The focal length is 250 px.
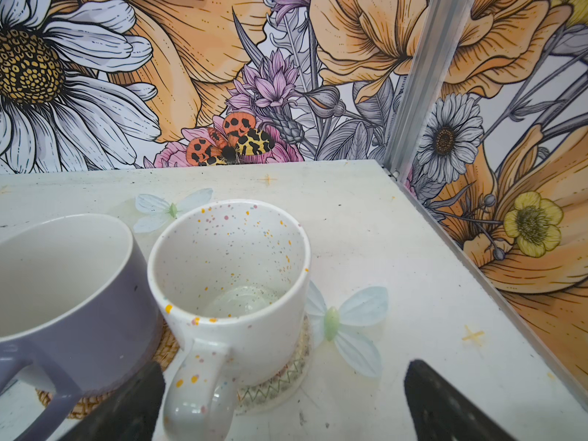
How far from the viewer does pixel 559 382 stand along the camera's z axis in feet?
0.627

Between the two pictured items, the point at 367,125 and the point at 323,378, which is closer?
the point at 323,378

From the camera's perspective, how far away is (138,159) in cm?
41.2

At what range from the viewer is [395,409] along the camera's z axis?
0.558 ft

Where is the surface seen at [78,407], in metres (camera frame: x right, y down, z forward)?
(-0.148, 0.119, 0.158)

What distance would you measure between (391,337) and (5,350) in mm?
240

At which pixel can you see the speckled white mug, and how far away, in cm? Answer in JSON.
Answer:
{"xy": [229, 275], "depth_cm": 20.6}

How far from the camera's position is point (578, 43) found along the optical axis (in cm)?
24.1

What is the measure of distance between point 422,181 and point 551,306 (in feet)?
0.773

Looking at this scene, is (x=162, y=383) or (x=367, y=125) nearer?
(x=162, y=383)

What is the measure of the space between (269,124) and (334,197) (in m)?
0.168

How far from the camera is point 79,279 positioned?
0.183 metres

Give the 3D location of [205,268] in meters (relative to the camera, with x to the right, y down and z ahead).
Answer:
(-0.068, 0.034, 0.184)

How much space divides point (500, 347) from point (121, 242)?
30.8cm

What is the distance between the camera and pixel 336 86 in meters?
0.406

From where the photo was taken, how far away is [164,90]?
36.3 centimetres

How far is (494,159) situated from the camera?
0.321 meters

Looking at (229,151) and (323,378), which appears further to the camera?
(229,151)
